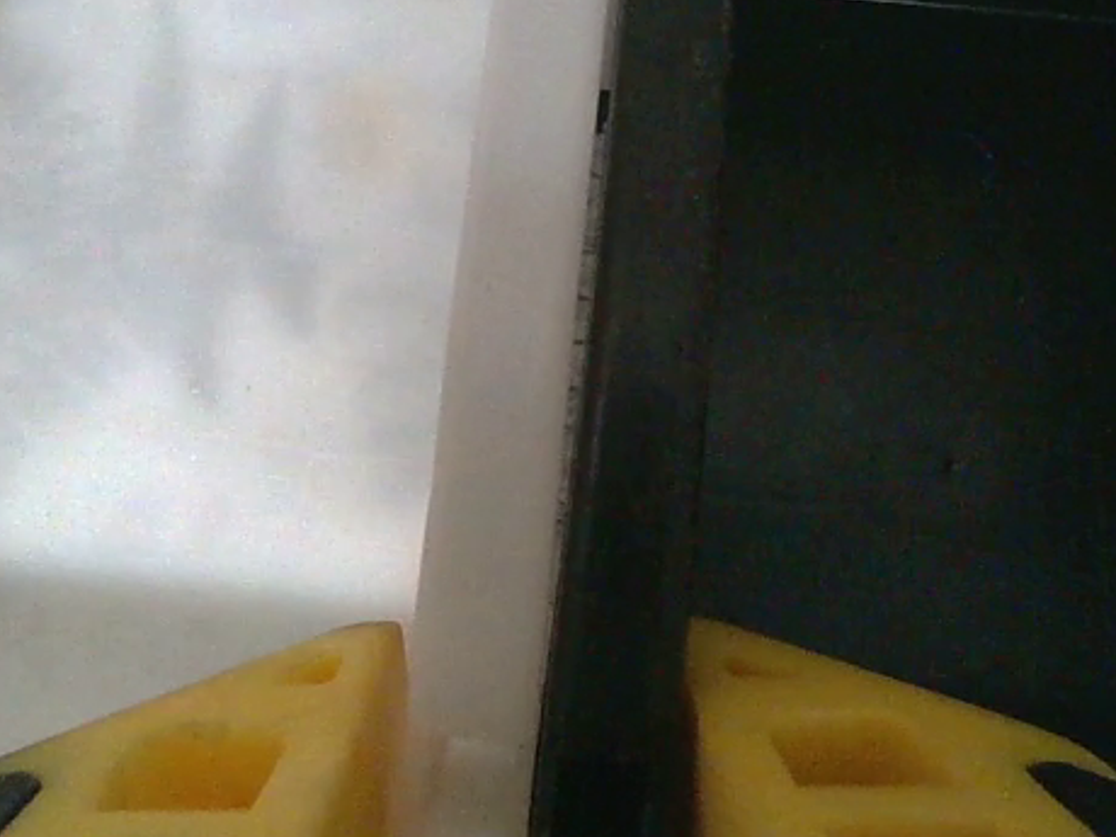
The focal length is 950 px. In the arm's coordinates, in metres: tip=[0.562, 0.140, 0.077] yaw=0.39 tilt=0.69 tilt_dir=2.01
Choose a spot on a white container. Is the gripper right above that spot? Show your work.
White container: at (166, 64)
Where the gripper would land: (528, 666)
Error right in the picture ≈ -0.064 m
Error up in the picture ≈ 0.095 m
Picture right, in the arm's axes = (cos(yaw), sin(yaw)) = (cos(0.39), sin(0.39)) = (0.925, 0.380)
Picture up, in the arm's axes = (-sin(yaw), cos(yaw)) = (-0.380, 0.925)
Move = error right * picture right + error up * picture up = -0.064 * (0.925, 0.380) + 0.095 * (-0.380, 0.925) = (-0.095, 0.064) m
Target = tip + move = (0.562, 0.140) + (-0.095, 0.064) = (0.467, 0.204) m
Distance to move = sqrt((-0.095)^2 + 0.064^2) = 0.115 m
Lined up (within 0.02 m)? 0.115 >= 0.02, so no
